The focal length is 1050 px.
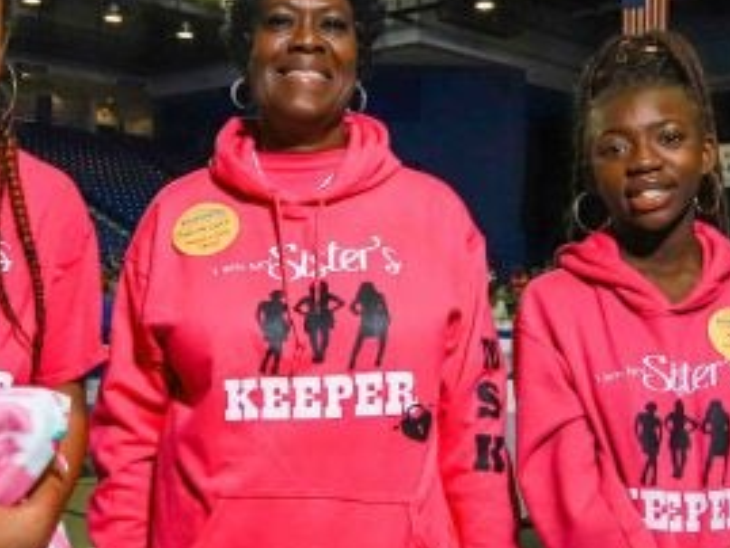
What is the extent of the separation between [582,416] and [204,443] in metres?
0.51

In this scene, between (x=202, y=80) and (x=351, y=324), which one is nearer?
(x=351, y=324)

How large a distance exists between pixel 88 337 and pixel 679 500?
81cm

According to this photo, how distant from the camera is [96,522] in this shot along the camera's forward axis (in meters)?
1.37

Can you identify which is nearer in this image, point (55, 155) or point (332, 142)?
point (332, 142)

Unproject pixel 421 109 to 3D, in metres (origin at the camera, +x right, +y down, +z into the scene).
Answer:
(1.15, -3.39, 21.43)

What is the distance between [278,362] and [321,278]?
13 centimetres

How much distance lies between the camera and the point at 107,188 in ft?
72.2

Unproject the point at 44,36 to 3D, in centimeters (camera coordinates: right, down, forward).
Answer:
(-712, -528, 2272)

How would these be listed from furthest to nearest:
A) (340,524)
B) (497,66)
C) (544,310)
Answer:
(497,66), (544,310), (340,524)

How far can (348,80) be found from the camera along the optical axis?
1451mm

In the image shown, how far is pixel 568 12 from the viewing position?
72.5ft

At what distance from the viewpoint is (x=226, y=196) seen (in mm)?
1446

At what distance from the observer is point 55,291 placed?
1.34 metres

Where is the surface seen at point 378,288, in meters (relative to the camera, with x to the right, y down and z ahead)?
(0.02, 0.02, 1.37)

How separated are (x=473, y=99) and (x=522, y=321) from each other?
2027 cm

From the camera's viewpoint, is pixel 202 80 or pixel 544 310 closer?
pixel 544 310

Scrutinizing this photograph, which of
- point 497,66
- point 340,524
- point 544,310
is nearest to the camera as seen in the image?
point 340,524

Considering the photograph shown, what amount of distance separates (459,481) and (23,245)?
2.10 ft

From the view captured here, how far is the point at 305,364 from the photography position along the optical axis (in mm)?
1322

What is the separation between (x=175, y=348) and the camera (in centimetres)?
135

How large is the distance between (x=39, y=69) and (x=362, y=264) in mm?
23745

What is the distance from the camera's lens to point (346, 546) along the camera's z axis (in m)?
1.27
